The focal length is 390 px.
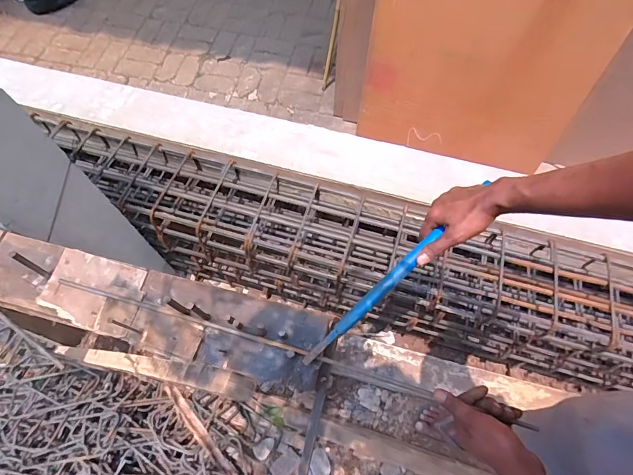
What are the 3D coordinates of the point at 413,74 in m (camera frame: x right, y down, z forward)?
(0.359, -0.600, 1.445)

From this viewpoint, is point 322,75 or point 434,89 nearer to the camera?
point 434,89

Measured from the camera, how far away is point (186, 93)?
227.5 cm

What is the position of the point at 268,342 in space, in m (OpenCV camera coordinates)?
(-0.074, 0.164, 0.611)

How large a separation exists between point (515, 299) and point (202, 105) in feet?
3.752

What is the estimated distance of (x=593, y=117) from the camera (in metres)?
1.582

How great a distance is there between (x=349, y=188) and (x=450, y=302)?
0.424 m

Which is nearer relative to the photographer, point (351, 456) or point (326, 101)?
point (351, 456)

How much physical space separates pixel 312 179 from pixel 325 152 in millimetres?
124

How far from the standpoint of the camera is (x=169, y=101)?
1.371m

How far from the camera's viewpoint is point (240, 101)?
7.265 ft

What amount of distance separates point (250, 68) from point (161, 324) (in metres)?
2.099

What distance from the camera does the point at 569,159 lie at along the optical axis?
178.8cm

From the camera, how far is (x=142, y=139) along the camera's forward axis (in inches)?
50.56

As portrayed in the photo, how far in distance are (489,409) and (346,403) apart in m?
0.821

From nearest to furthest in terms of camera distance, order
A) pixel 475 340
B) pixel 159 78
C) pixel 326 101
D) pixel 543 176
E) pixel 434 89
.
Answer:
pixel 543 176, pixel 475 340, pixel 434 89, pixel 326 101, pixel 159 78

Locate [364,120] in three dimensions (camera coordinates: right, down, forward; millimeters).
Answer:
(201, -493, 1648)

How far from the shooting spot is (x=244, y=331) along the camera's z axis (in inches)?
24.50

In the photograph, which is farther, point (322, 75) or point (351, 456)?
point (322, 75)

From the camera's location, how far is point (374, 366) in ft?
4.289

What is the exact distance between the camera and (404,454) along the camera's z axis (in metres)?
1.218

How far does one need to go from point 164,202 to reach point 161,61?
1702 mm

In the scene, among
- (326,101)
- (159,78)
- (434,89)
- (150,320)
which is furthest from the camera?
(159,78)
